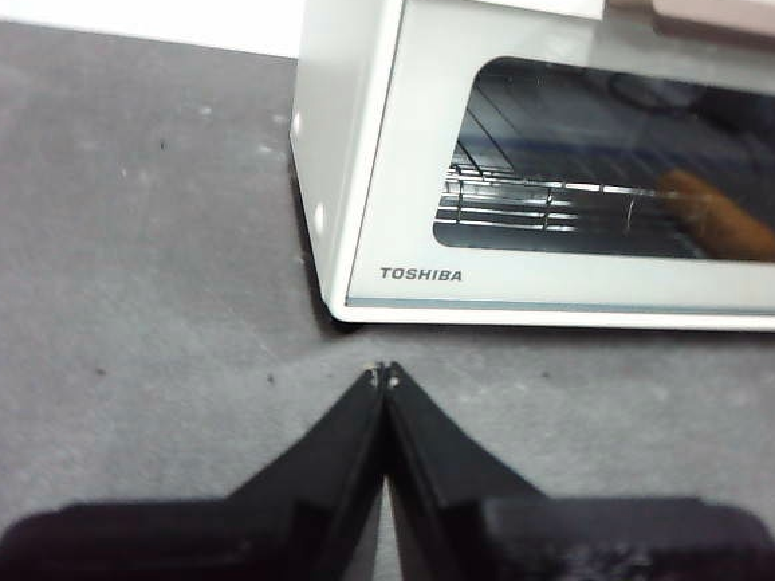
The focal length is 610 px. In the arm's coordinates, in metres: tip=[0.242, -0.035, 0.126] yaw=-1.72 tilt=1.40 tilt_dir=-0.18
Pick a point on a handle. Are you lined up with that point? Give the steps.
Handle: at (683, 11)
Going straight down, the gripper lands: below the picture
Gap right in the picture: about 0.085 m
Gap up in the picture: about 0.123 m
Picture right, in the arm's axes = (cos(yaw), sin(yaw)) = (cos(-1.72), sin(-1.72)) = (-0.149, -0.989)
Picture up, in the arm's axes = (-sin(yaw), cos(yaw)) = (0.989, -0.149)
Move = gap right * picture right + gap up * picture up = 0.085 * (-0.149, -0.989) + 0.123 * (0.989, -0.149) = (0.109, -0.102) m
New position = tip + move = (0.242, -0.035) + (0.109, -0.102) = (0.351, -0.137) m
Length of the move = sqrt(0.109^2 + (-0.102)^2) = 0.149 m
Lined up (within 0.02 m)? 0.149 >= 0.02, so no
